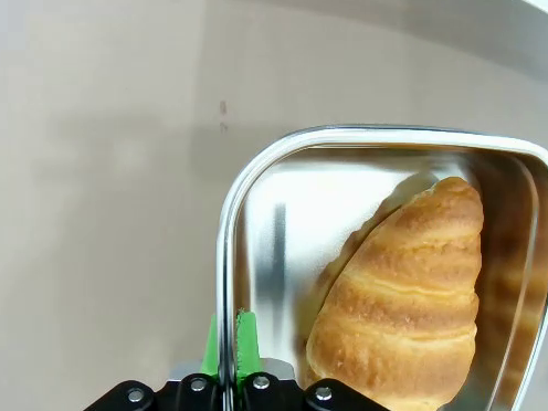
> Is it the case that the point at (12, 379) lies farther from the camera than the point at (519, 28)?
no
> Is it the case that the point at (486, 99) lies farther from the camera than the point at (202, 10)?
yes
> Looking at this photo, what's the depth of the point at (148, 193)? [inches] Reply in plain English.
Depth: 11.1 in.
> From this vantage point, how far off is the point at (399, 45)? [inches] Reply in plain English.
12.2 in from the camera.
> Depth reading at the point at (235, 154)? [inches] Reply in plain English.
About 11.5 in from the camera.
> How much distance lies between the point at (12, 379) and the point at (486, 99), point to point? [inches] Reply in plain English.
I'd say 19.3 in.
